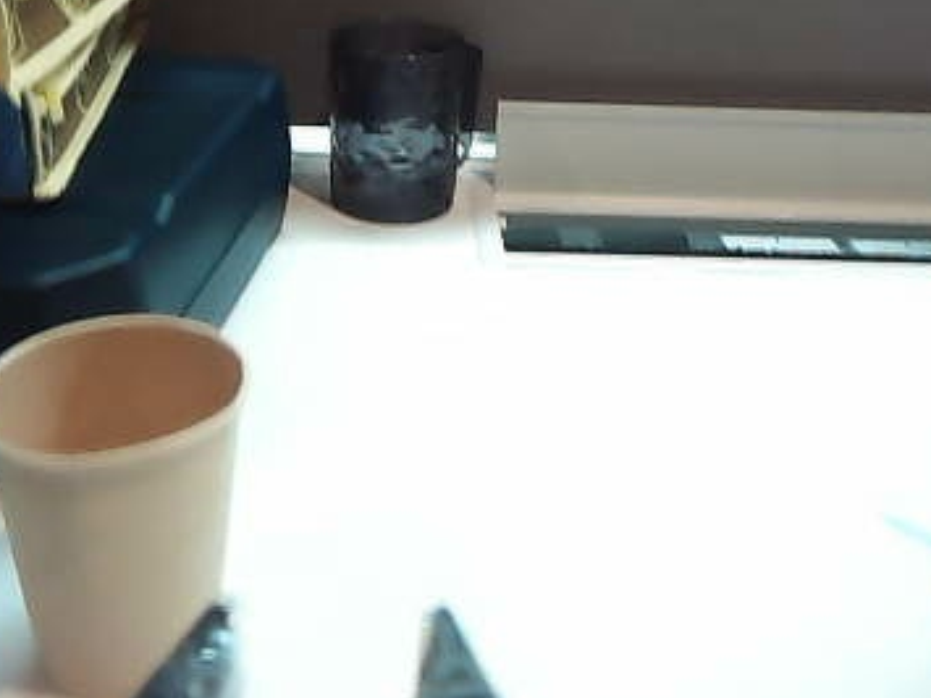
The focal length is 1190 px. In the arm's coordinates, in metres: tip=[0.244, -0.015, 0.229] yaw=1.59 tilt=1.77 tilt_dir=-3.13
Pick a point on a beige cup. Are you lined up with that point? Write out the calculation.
Beige cup: at (103, 418)
Where the gripper would land, going straight down: below the image
Offset right in the image: about -0.097 m
Offset up in the image: about 0.254 m
Image right, in the arm's axes = (cos(yaw), sin(yaw)) = (cos(1.59), sin(1.59)) = (-0.019, 1.000)
Image up, in the arm's axes = (-sin(yaw), cos(yaw)) = (-1.000, -0.019)
Move = offset right * image right + offset up * image up = -0.097 * (-0.019, 1.000) + 0.254 * (-1.000, -0.019) = (-0.252, -0.102) m
Goal = tip + move = (0.244, -0.015) + (-0.252, -0.102) = (-0.008, -0.117) m
Length of the move = sqrt((-0.252)^2 + (-0.102)^2) = 0.272 m
Lined up (within 0.02 m)? 0.272 >= 0.02, so no
